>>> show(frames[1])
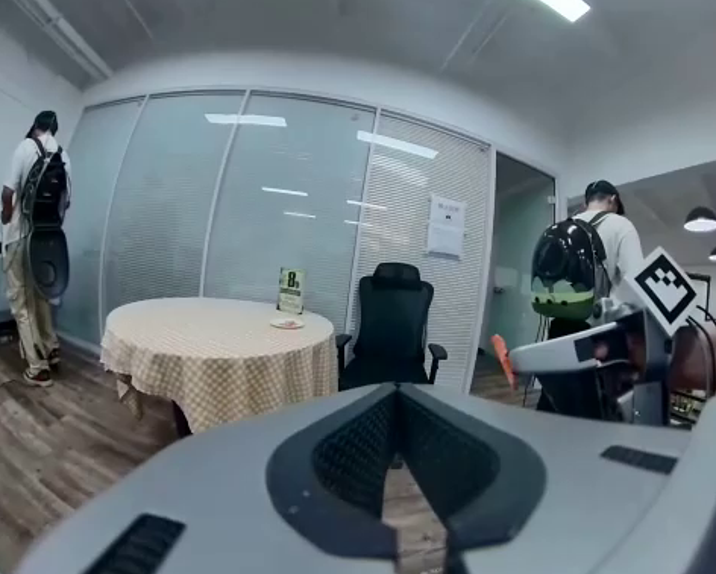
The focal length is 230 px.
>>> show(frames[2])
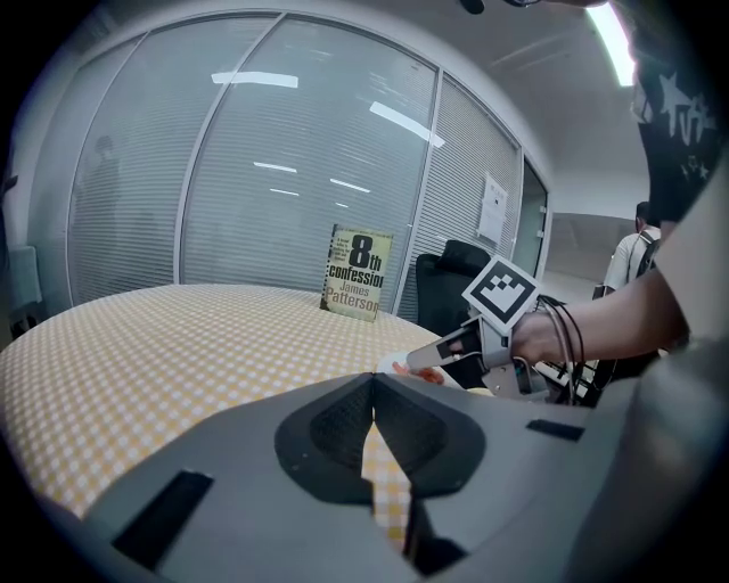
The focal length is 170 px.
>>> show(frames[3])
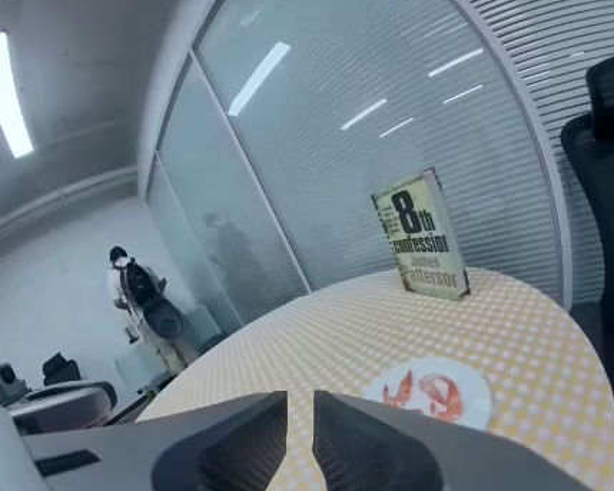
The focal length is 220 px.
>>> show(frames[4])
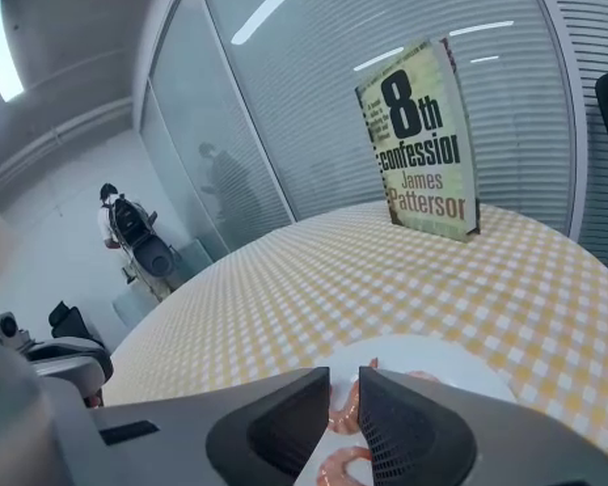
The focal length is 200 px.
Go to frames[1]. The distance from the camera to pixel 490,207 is 5.7 ft.
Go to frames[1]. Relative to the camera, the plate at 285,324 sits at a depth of 3.3 ft.
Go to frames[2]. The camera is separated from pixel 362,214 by 2.5 ft.
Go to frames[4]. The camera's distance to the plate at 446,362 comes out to 0.3 ft.
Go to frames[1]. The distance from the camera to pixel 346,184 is 5.3 ft.
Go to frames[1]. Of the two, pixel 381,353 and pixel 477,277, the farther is pixel 477,277.
